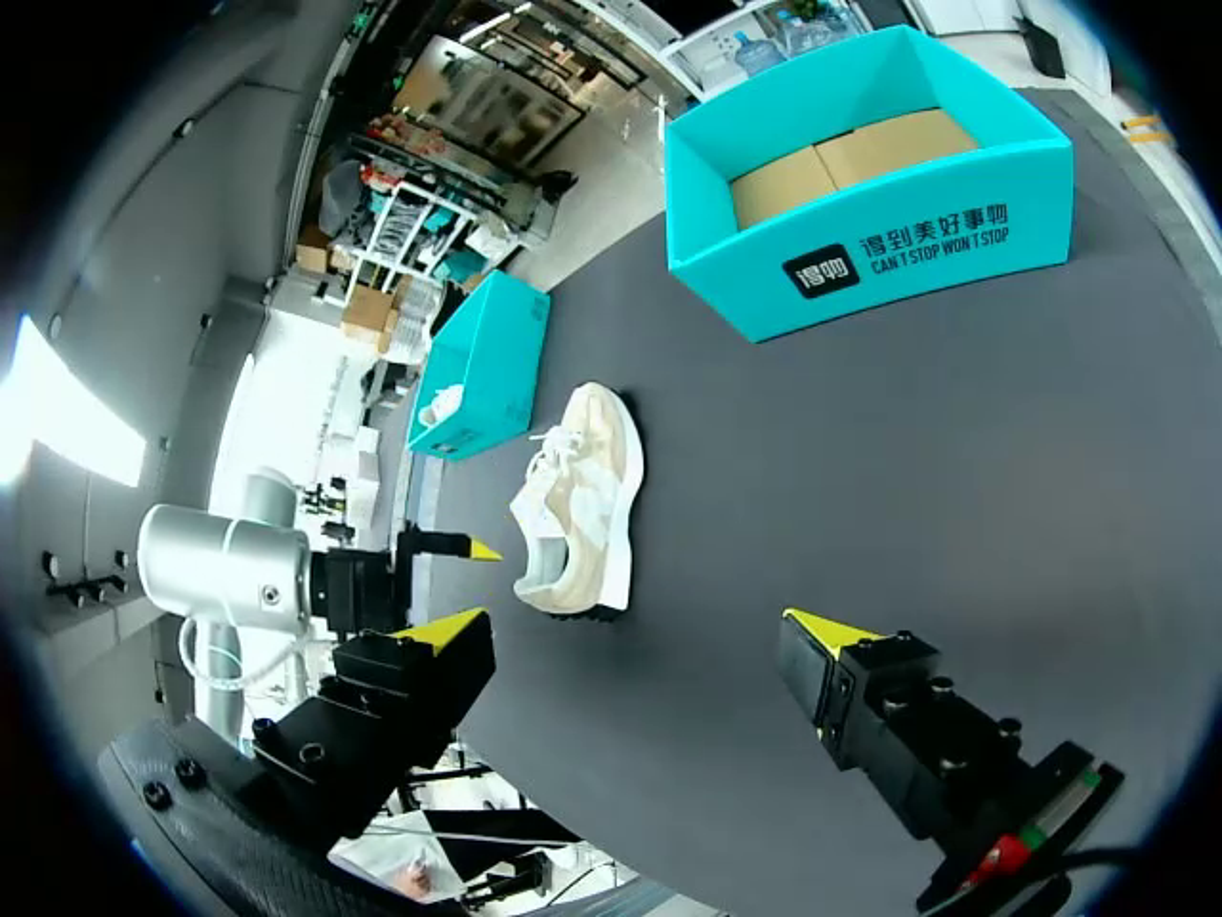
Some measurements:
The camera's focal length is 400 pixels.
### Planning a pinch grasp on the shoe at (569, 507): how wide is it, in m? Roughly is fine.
0.13 m

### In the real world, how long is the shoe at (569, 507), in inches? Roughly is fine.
11 in

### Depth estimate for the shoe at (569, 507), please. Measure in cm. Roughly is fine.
42 cm

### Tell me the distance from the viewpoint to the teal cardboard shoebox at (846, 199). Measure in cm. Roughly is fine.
20 cm

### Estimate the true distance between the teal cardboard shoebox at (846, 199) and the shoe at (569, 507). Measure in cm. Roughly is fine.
38 cm

